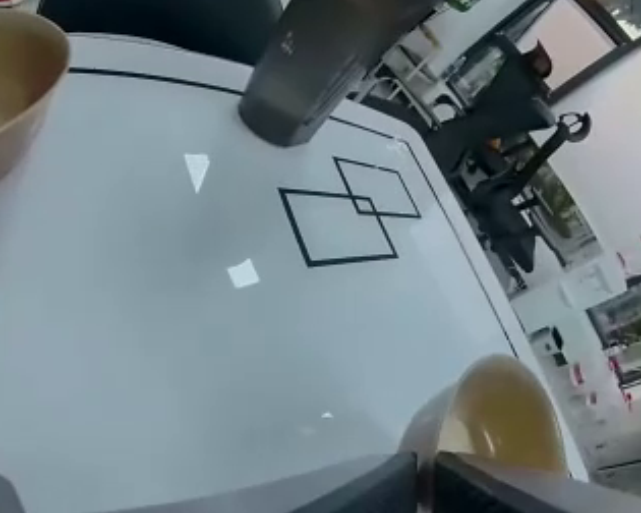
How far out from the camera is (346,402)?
0.602 ft

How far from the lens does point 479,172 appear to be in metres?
1.871

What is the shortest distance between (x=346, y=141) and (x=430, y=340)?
0.228 meters

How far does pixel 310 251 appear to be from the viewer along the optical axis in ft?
0.766

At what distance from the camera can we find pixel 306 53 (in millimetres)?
204

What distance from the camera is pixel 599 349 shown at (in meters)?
1.653

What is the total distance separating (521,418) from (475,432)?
0.026 m

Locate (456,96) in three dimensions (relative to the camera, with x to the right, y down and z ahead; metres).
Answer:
(1.200, -1.586, 2.628)

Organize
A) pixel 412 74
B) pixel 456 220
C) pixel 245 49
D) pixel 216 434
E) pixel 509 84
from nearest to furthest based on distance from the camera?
pixel 216 434 → pixel 456 220 → pixel 245 49 → pixel 509 84 → pixel 412 74

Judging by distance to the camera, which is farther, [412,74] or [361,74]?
[412,74]

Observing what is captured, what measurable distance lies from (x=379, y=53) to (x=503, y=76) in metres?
2.168

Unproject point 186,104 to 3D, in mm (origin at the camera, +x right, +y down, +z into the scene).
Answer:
(-111, -119, 244)

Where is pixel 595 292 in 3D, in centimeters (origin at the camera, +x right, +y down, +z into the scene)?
(178.2, 19.4, 148.0)

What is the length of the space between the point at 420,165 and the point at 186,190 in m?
0.309

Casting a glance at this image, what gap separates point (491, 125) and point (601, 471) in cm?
269.8

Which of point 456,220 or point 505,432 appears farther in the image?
point 456,220

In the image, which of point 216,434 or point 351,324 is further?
point 351,324

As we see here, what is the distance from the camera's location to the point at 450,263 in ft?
1.060

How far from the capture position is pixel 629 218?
5.293ft

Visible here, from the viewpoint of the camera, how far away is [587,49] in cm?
170.0

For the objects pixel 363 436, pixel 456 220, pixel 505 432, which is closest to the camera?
pixel 505 432

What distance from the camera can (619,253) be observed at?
4.564 feet

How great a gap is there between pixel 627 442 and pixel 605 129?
8.290 feet
